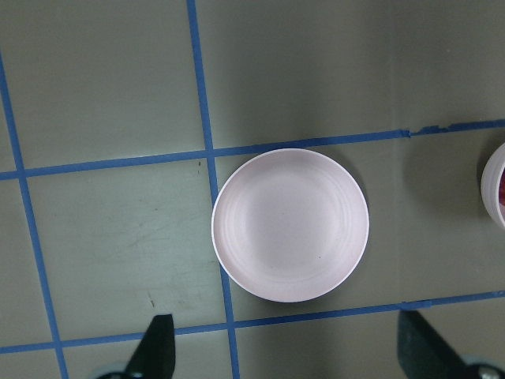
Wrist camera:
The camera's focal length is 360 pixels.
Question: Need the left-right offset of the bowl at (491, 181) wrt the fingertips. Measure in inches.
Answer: For the bowl at (491, 181): 10.9 inches to the right.

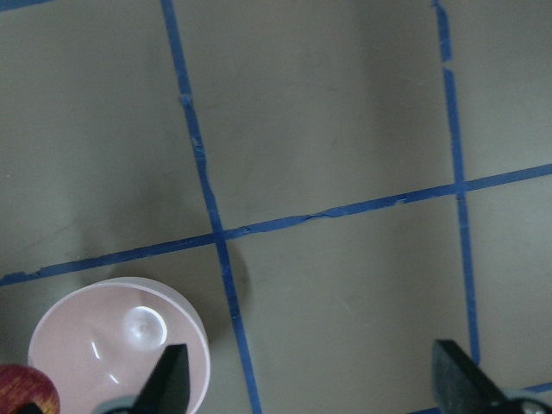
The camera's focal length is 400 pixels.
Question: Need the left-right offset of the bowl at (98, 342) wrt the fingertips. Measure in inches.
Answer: For the bowl at (98, 342): 7.6 inches to the left.

